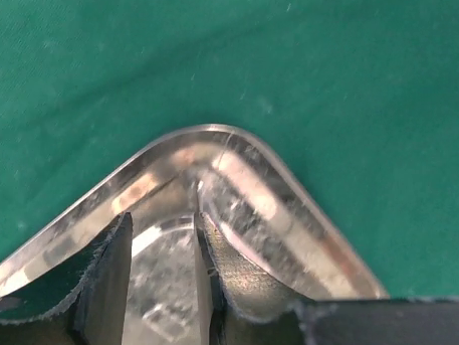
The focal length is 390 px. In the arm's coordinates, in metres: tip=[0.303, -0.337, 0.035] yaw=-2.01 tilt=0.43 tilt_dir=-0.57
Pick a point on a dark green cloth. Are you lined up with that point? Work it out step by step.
Dark green cloth: at (36, 41)
Where the gripper would land: (162, 201)
Gap right in the picture: about -0.042 m
Gap up in the picture: about 0.063 m
Picture right, in the arm's axes = (cos(yaw), sin(yaw)) = (cos(-2.01), sin(-2.01)) = (-0.425, -0.905)
Picture up, in the arm's axes = (-sin(yaw), cos(yaw)) = (0.905, -0.425)
Move = gap right * picture right + gap up * picture up = -0.042 * (-0.425, -0.905) + 0.063 * (0.905, -0.425) = (0.075, 0.011) m
Goal = tip + move = (0.303, -0.337) + (0.075, 0.011) = (0.378, -0.326) m
Length of the move = sqrt(0.075^2 + 0.011^2) = 0.076 m
Lined up (within 0.02 m)? 0.076 >= 0.02, so no
